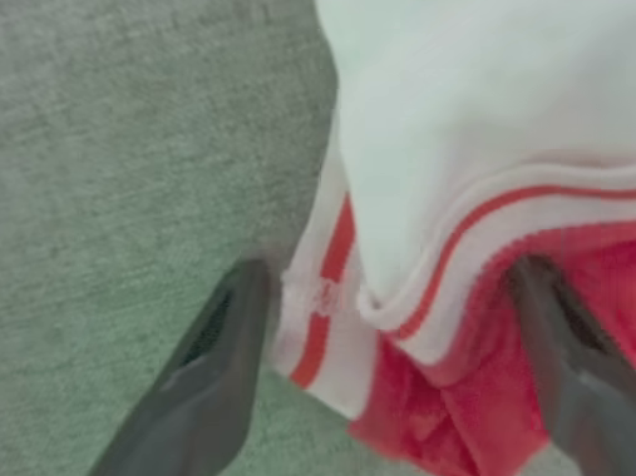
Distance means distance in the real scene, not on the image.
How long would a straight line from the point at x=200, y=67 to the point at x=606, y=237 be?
~6.9 centimeters

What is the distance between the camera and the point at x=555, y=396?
~8.0 centimeters

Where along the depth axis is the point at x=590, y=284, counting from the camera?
~9.6 centimeters

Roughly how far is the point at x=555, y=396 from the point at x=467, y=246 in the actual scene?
~2.6 centimeters

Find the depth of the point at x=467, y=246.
~9.4 centimeters

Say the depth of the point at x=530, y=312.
~8.9 centimeters

